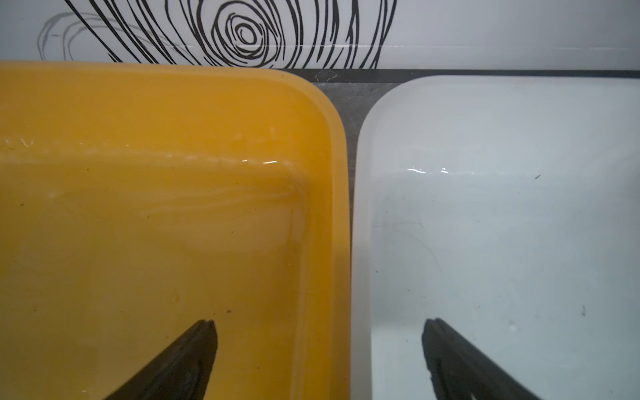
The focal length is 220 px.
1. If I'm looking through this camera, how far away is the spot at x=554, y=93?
13.7cm.
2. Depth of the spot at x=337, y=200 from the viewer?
10.3cm.
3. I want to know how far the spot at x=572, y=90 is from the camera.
13.4cm.
